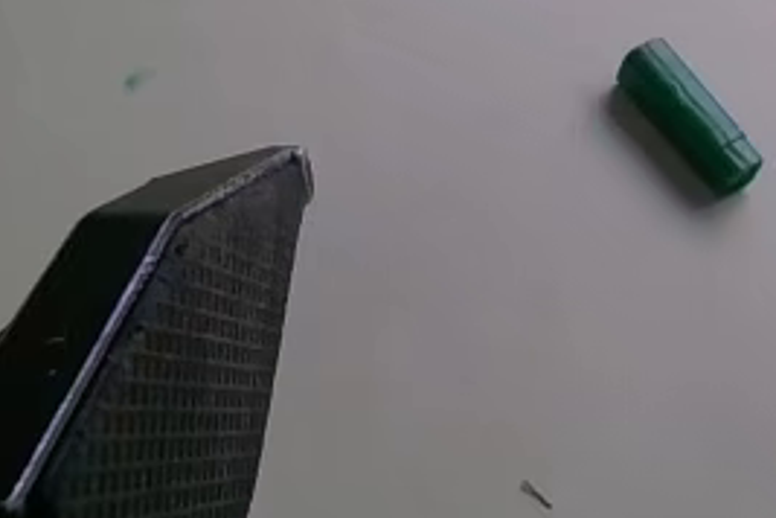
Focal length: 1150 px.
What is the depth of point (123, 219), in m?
0.08
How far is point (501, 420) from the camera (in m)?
0.17
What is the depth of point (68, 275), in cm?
7.1
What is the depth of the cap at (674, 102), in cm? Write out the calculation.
Physical size ≈ 3.4 cm
Edge pixels: (629, 52), (749, 183)
Size in the image = √((749 − 629)² + (183 − 52)²) = 178 px
Depth = focal length × physical size / size in the image = 1150 × 3.4 / 178 = 22.0 cm
